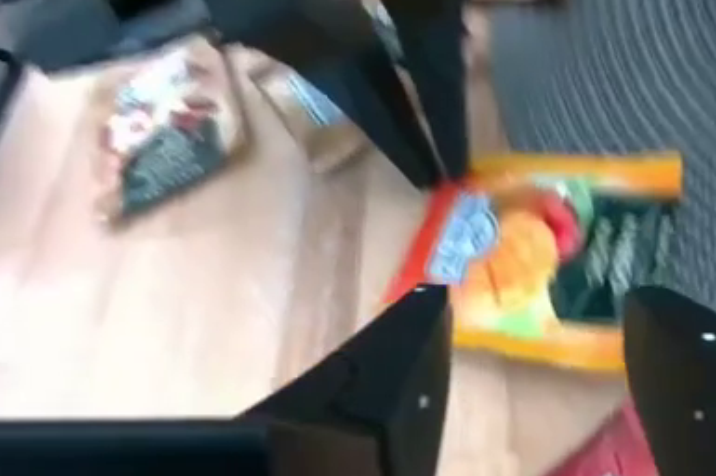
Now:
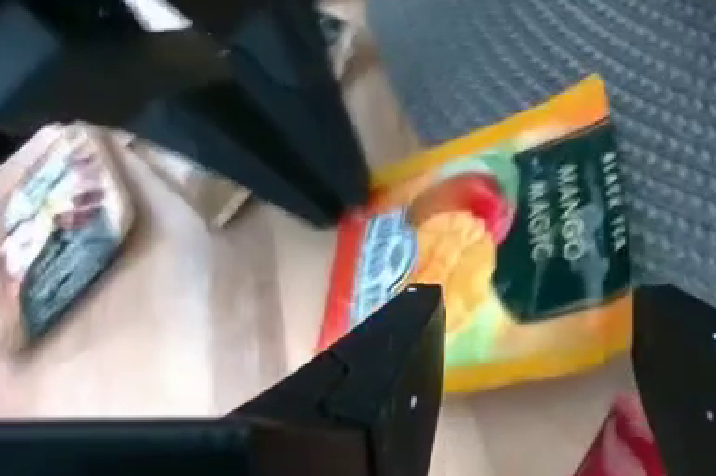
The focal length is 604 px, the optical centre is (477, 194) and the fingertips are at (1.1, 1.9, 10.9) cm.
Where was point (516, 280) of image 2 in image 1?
[567, 288]
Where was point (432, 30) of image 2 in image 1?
[544, 65]
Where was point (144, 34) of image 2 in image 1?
out of view
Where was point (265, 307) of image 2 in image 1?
[347, 250]
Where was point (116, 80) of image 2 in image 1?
[307, 29]
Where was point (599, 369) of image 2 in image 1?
[614, 379]
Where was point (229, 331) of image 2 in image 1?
[311, 262]
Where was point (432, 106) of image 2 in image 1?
[527, 123]
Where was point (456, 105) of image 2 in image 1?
[547, 129]
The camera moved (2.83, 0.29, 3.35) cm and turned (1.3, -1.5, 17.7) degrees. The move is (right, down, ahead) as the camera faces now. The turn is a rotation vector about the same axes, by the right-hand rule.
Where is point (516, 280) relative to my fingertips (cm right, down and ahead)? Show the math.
Match in image 1: (567, 288)
Lens distortion: small
With the camera's turn undone = (567, 288) rotated by (-1.3, 1.5, -17.7) degrees = (610, 268)
Shift in x = 610 − 516 = 94 px
Pixels from centre = 610 − 477 = 133 px
Depth = (focal length × move right − pixels from centre × move ahead) / shift = (604 × 2.83 − 133 × 3.35) / 94 = (1709.32 − 445.55) / 94 = 1263.77 / 94 = 13.4 cm
Right of the camera = (x − centre x) × depth / focal length = (516 − 477) × 13.4 / 604 = 0.9 cm
Down from the camera = (y − centre y) × depth / focal length = (280 − 194) × 13.4 / 604 = 1.9 cm
From the fingertips = (right, down, depth) − fingertips = (0.9, 1.9, 13.4) − (1.1, 1.9, 10.9) = (-0.2, 0.0, 2.5) cm
If I closed now, would that point be between the fingertips? no
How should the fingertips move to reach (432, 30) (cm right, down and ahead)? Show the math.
Match in image 1: (544, 65)
Lens distortion: small
With the camera's turn undone = (544, 65) rotated by (-1.3, 1.5, -17.7) degrees = (519, 62)
Shift in x = 519 − 432 = 87 px
Pixels from centre = 519 − 477 = 42 px
Depth = (focal length × move right − pixels from centre × move ahead) / shift = (604 × 2.83 − 42 × 3.35) / 87 = (1709.32 − 140.7) / 87 = 1568.62 / 87 = 18.0 cm
Right of the camera = (x − centre x) × depth / focal length = (432 − 477) × 18.0 / 604 = -1.3 cm
Down from the camera = (y − centre y) × depth / focal length = (30 − 194) × 18.0 / 604 = -4.9 cm
From the fingertips = (right, down, depth) − fingertips = (-1.3, -4.9, 18.0) − (1.1, 1.9, 10.9) = (-2.4, -6.8, 7.1) cm
If I closed now, would that point be between the fingertips? no
